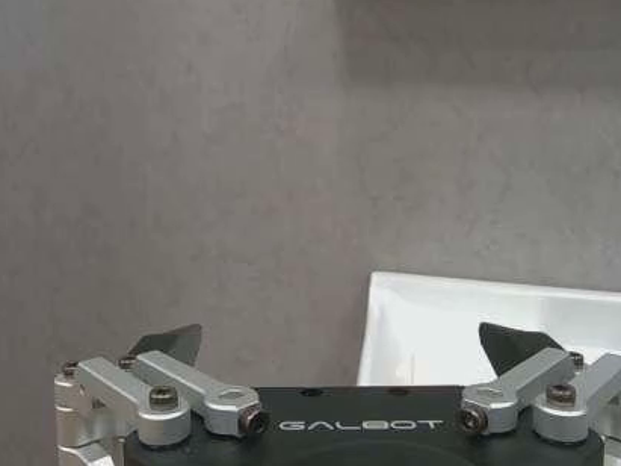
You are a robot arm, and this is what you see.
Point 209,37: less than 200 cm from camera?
Yep
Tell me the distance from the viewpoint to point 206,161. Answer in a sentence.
It's about 76.5 cm away.
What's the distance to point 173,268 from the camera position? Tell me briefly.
Estimated at 81.2 cm.
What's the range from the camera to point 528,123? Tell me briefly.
About 70.0 cm.
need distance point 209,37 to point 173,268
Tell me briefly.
Roughly 30.9 cm.
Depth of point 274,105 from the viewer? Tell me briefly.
73.4 cm or so.
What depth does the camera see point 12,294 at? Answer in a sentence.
Point 12,294 sits about 85.5 cm away.
